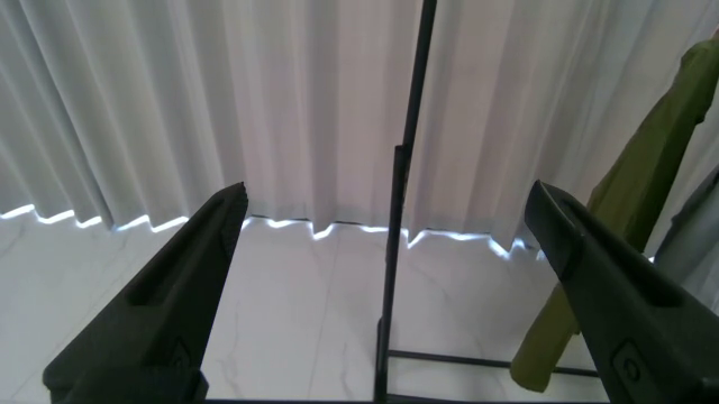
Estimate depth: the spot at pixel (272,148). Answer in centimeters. It's about 148.4 centimeters away.
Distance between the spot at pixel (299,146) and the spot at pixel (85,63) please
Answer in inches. Roughly 31.5 inches.
